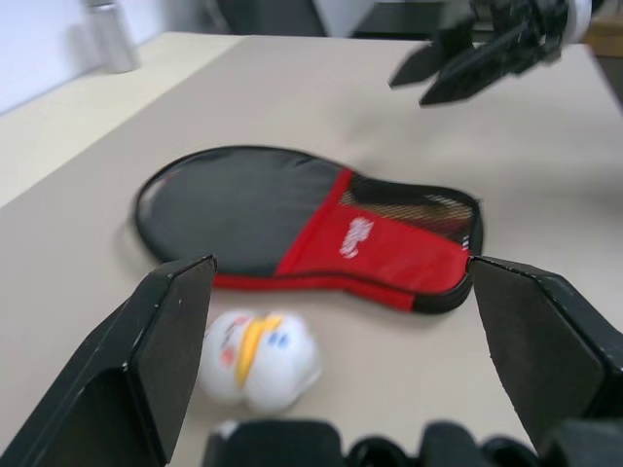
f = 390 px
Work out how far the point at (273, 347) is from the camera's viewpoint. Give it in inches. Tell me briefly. The camera is separated from the point at (273, 347) by 7.5 inches.
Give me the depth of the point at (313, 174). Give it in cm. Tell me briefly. Relative to the camera, the point at (313, 174) sits at a depth of 35.1 centimeters.
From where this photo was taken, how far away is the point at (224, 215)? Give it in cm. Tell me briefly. The camera sees the point at (224, 215) at a depth of 31.6 centimeters.
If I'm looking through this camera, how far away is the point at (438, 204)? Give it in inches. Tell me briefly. Along the camera's viewing axis, the point at (438, 204) is 11.9 inches out.
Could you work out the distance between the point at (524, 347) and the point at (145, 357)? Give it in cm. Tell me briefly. Between the point at (524, 347) and the point at (145, 357), the distance is 7.3 centimeters.
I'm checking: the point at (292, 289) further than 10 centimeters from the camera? Yep
